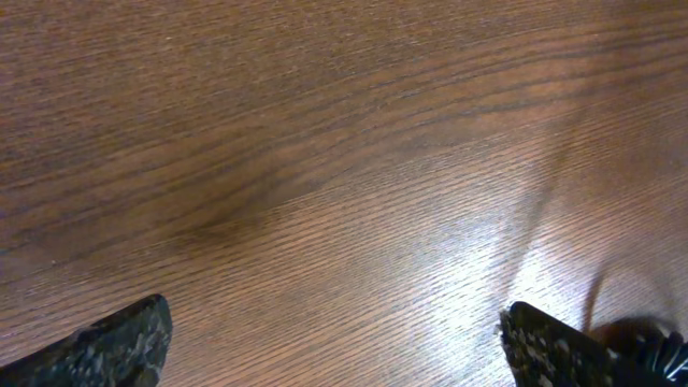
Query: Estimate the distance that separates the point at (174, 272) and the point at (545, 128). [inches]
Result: ~7.4 in
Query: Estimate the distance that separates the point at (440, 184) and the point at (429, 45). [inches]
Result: ~2.6 in
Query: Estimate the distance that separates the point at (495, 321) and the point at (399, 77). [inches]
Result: ~5.0 in
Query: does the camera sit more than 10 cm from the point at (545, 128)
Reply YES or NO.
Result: YES
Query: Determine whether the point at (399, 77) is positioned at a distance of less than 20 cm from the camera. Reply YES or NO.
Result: YES
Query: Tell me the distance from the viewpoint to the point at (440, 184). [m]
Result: ~0.163 m
